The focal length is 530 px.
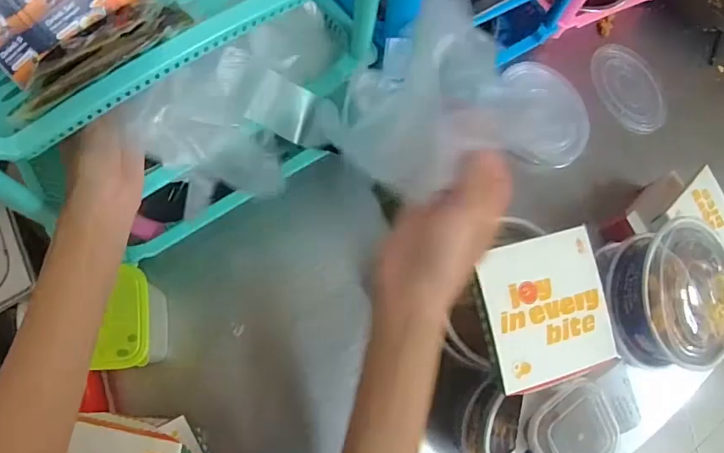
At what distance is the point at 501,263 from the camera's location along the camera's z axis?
15.80 inches

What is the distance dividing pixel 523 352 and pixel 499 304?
41mm

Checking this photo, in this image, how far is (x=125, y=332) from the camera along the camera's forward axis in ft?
1.38

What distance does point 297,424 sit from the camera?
1.710 ft

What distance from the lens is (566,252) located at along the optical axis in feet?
1.33

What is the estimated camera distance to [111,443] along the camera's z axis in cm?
31.5

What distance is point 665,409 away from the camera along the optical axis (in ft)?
1.86

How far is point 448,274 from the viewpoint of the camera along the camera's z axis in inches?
12.21

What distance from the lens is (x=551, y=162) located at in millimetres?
616

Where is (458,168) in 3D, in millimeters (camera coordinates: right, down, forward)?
(64, -38, 336)

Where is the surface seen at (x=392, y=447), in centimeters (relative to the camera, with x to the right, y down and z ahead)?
(2.4, 13.6, 30.8)

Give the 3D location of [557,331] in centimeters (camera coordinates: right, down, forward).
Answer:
(15.8, 7.4, 38.8)

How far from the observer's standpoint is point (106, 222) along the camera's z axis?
11.96 inches
